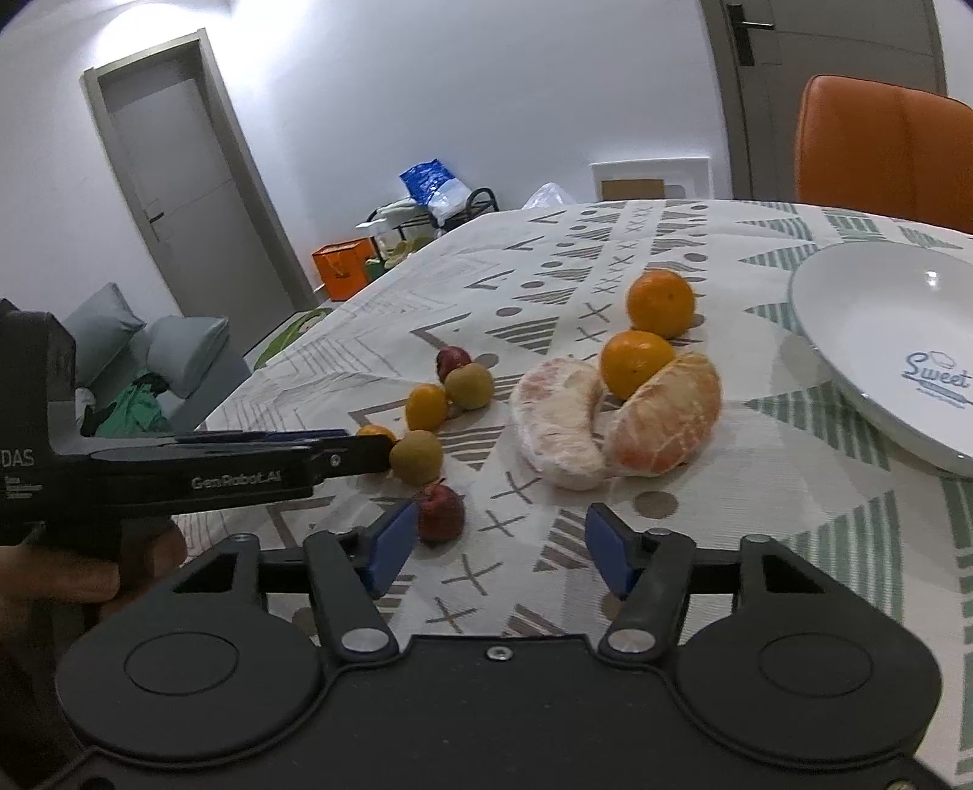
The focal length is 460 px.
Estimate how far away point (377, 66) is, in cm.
159.1
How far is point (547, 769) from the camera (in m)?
0.035
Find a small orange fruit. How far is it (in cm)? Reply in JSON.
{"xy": [633, 355], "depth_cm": 20.9}
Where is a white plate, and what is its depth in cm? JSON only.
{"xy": [876, 341], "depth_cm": 19.3}
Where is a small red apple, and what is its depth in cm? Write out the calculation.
Pixel: (441, 505)
Edges: (439, 482), (442, 542)
Size in the image = √((442 − 439)² + (542 − 482)²) = 60 px
Actual size ≈ 2.6 cm
Depth = focal length × actual size / size in the image = 460 × 2.6 / 60 = 19.9 cm
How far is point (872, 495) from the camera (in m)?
0.137
